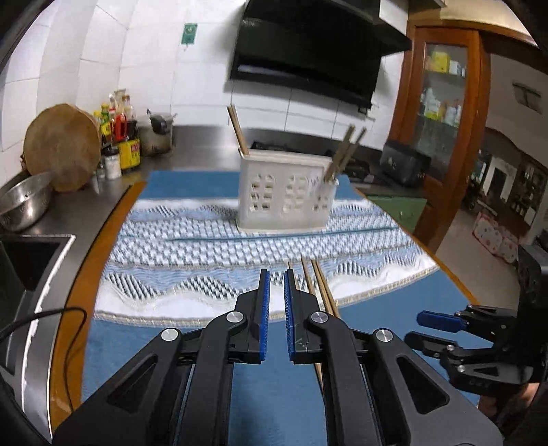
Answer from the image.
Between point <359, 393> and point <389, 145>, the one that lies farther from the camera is point <389, 145>.
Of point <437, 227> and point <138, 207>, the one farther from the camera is point <437, 227>.
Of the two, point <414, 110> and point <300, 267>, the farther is point <414, 110>.
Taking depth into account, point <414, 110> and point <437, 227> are 84.9 cm apart.
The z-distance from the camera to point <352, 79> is 99.6 cm.
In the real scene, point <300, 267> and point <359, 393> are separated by 30.8 cm, point to point.
